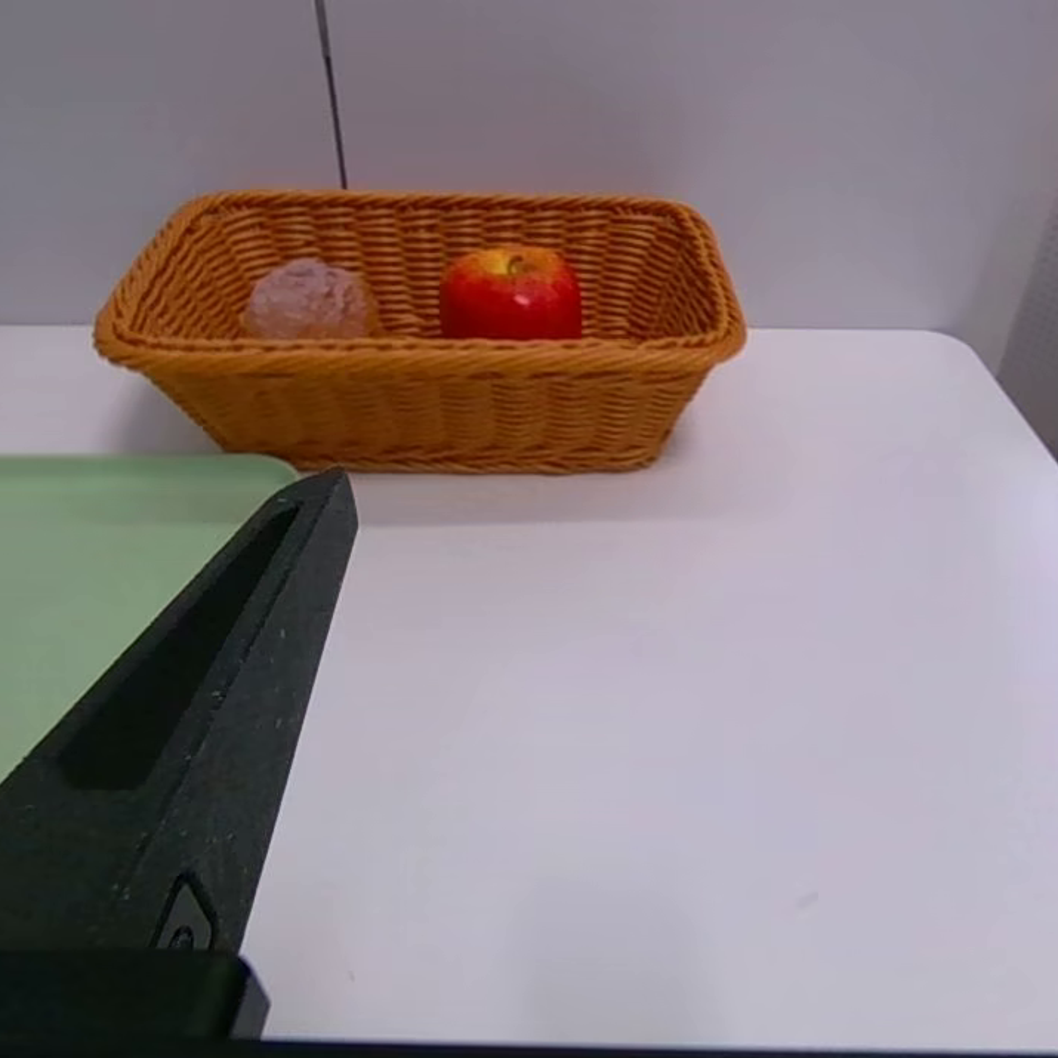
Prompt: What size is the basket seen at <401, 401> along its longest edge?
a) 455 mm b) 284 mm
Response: b

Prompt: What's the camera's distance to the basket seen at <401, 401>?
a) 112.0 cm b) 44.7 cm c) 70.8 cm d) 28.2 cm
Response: b

